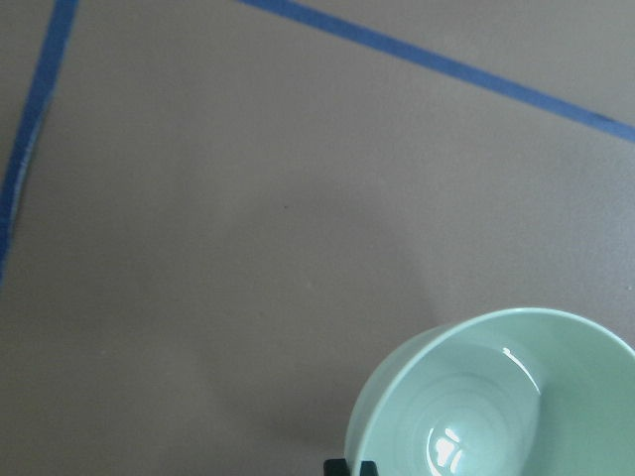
**I'd like the distance from the camera to the surface at <544, 109>. Answer in meters. Roughly is fine.**
0.29

**Tell me the distance from the viewpoint to the surface at <108, 401>. Answer in meters. Roughly is fine.**
0.23

**How far back from the lens is the surface at <233, 146>? Answer in meters. Roughly is fine.**
0.25

**Not the pixel distance, the real one: how far is the surface at <284, 264> from the surface at <370, 60>? Answer in meters. Roughly is fine.**
0.13

**Tell me how far into the scene the surface at <195, 86> sits, measured from the camera. Answer in meters. Roughly is fine.**
0.25

**For the surface at <284, 264> and the surface at <608, 174>, whose distance to the camera is larger?**
surface at <608, 174>

**Tell me the distance between the camera and the surface at <370, 60>. Answer in meters. Roughly is fine.**
0.27

